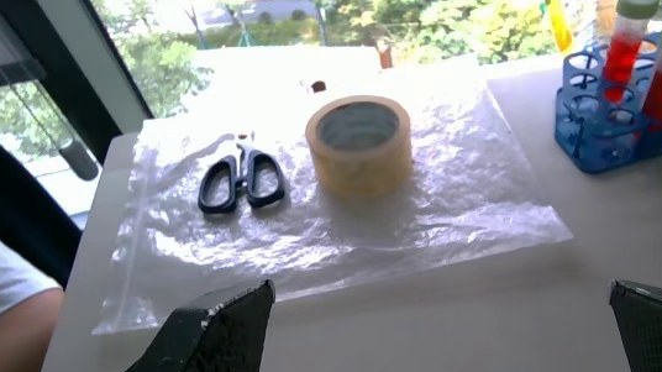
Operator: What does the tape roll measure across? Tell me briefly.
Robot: My estimate is 9.1 centimeters.
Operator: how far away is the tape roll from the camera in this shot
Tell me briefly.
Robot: 46.5 centimeters, roughly.
